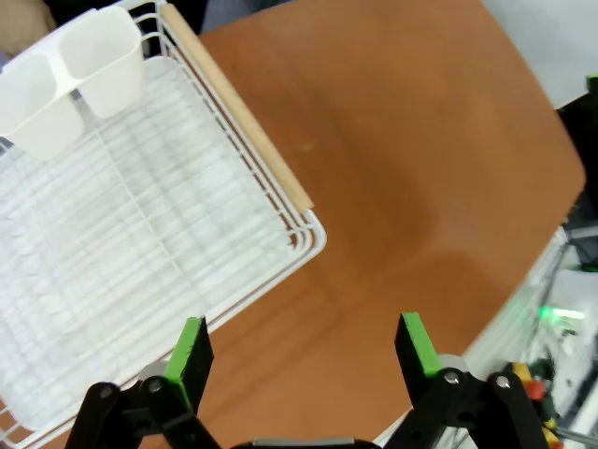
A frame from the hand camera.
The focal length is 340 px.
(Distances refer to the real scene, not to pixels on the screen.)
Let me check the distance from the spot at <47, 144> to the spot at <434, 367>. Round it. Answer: Approximately 0.36 metres.
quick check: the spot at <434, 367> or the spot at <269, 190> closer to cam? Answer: Closer: the spot at <434, 367>
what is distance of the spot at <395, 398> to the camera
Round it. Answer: I'd say 0.40 metres.
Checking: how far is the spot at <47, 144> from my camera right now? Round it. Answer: Somewhere near 0.26 metres.
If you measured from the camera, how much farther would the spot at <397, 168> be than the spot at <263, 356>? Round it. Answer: Something like 0.06 metres.
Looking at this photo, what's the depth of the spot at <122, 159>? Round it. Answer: The camera is 0.35 metres from the spot at <122, 159>.
